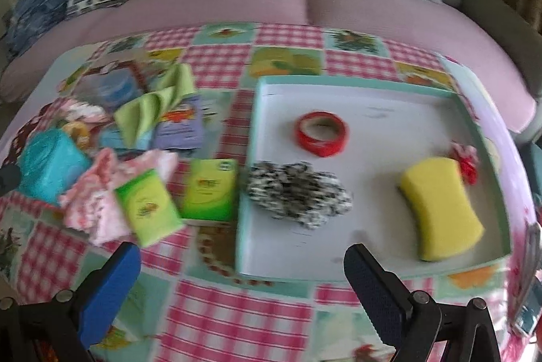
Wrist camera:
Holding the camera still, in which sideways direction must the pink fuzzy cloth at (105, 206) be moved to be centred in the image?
Right.
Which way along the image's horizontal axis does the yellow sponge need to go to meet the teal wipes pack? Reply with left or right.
Left.
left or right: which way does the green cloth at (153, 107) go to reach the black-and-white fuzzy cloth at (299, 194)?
Right.
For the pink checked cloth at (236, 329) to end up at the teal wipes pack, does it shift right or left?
Left.
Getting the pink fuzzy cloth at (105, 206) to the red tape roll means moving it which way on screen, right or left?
Right.
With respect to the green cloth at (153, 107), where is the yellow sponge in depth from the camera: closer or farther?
Closer.
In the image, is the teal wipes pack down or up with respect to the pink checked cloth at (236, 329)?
Up.
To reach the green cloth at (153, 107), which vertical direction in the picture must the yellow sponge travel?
Up.
